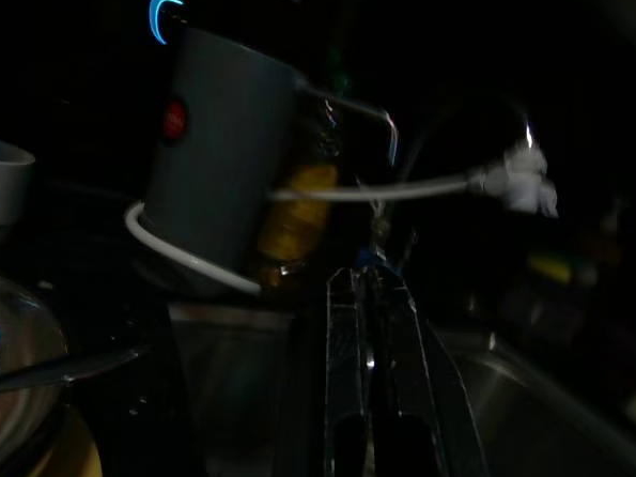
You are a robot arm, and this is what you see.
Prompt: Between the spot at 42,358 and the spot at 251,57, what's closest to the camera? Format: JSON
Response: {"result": "spot at 42,358"}

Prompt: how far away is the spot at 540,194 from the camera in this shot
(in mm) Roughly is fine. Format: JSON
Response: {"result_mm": 408}

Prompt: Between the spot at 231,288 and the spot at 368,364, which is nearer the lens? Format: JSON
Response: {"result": "spot at 368,364"}

